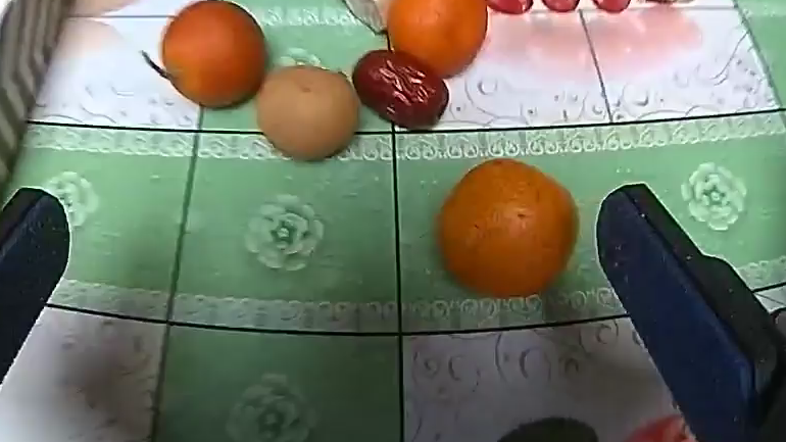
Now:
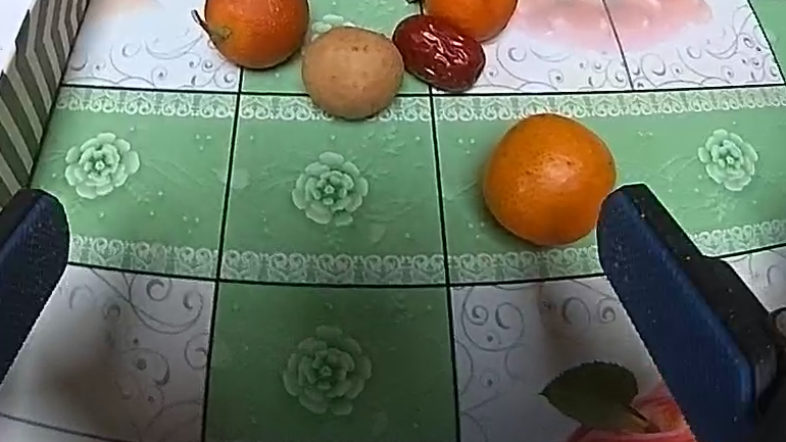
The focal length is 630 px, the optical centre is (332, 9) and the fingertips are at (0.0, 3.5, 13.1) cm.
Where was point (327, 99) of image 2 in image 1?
[281, 139]
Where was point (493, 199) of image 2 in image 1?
[445, 248]
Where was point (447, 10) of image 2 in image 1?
[409, 45]
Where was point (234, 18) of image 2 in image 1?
[186, 58]
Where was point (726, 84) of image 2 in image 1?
[715, 112]
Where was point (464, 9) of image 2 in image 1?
[426, 44]
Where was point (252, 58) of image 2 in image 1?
[206, 98]
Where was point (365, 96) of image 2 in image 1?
[318, 137]
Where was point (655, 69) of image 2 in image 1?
[637, 99]
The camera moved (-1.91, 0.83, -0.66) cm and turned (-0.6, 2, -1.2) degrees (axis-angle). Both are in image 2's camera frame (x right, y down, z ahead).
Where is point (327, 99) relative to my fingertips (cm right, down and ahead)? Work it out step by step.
In image 1: (281, 139)
Lens distortion: small
With the camera's turn undone = (281, 139) rotated by (0.6, -2, 1.2) degrees = (256, 131)
Shift in x = 256 - 327 = -71 px
Pixels from centre = 256 - 332 = -76 px
Depth = (focal length * move right - pixels from centre * move ahead) / shift = (630 * (-1.91) - (-76) * (-0.66)) / (-71) = (-1203.3 - 50.16) / (-71) = -1253.46 / (-71) = 17.7 cm
Right of the camera = (x - centre x) * depth / focal length = (327 - 332) * 17.7 / 630 = -0.1 cm
Down from the camera = (y - centre y) * depth / focal length = (99 - 9) * 17.7 / 630 = 2.5 cm
Offset = (right, down, depth) - fingertips = (-0.1, 2.5, 17.7) - (0.0, 3.5, 13.1) = (-0.1, -1.0, 4.6) cm
Would the fingertips close on that exact spot? no
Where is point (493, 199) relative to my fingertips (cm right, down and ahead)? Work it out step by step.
In image 1: (445, 248)
Lens distortion: noticeable, but triangulation still works here
With the camera's turn undone = (445, 248) rotated by (0.6, -2, 1.2) degrees = (417, 241)
Shift in x = 417 - 493 = -76 px
Pixels from centre = 417 - 332 = 85 px
Depth = (focal length * move right - pixels from centre * move ahead) / shift = (630 * (-1.91) - 85 * (-0.66)) / (-76) = (-1203.3 - (-56.1)) / (-76) = -1147.2 / (-76) = 15.1 cm
Right of the camera ~ 4.1 cm
Down from the camera ~ 4.8 cm
Offset = (right, down, depth) - fingertips = (4.1, 4.8, 15.1) - (0.0, 3.5, 13.1) = (4.1, 1.3, 2.0) cm
Would the fingertips close on that exact spot? maybe
